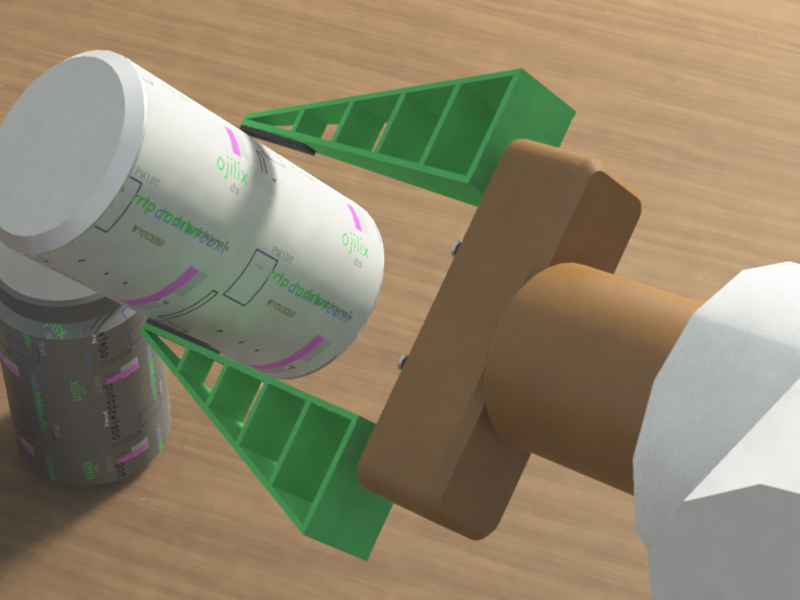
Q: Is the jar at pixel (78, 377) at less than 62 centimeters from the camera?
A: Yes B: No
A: B
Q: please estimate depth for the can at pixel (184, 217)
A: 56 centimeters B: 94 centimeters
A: A
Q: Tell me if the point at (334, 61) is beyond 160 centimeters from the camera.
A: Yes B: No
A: B
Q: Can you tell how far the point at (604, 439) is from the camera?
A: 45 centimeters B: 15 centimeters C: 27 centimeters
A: A
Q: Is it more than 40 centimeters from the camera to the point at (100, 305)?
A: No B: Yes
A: B
